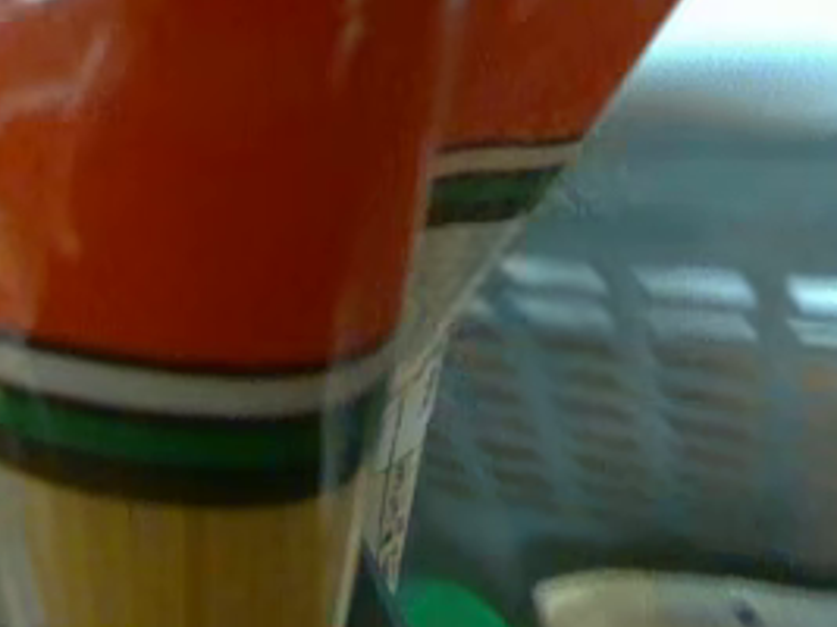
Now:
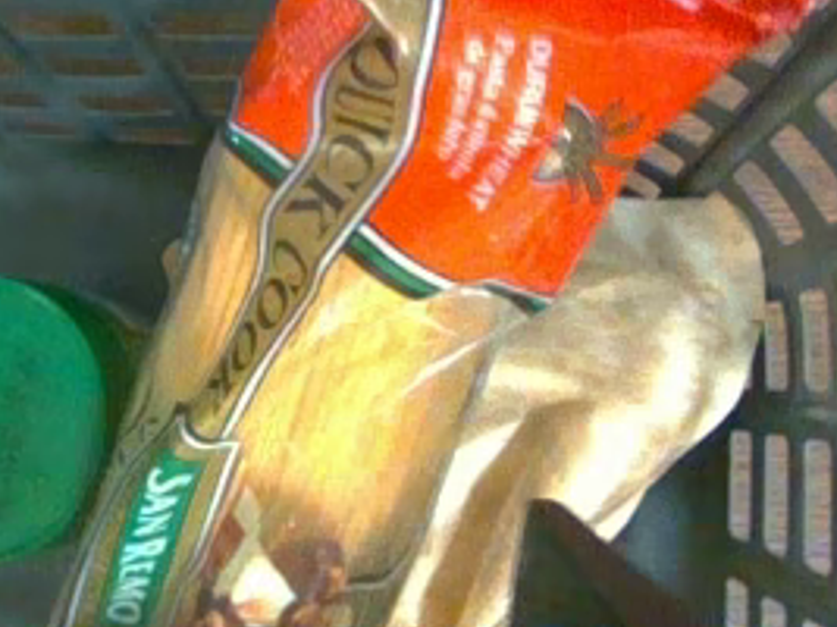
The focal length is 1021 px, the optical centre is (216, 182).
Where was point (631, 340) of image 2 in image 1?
out of view
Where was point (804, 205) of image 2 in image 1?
out of view
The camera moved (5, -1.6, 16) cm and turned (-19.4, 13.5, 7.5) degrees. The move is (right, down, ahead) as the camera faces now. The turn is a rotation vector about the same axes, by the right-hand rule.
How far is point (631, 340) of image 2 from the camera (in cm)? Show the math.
In image 1: out of view, so can't triangulate
Estimated depth ≈ 24.1 cm
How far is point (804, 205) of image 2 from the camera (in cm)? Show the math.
In image 1: out of view, so can't triangulate
Estimated depth ≈ 20.4 cm
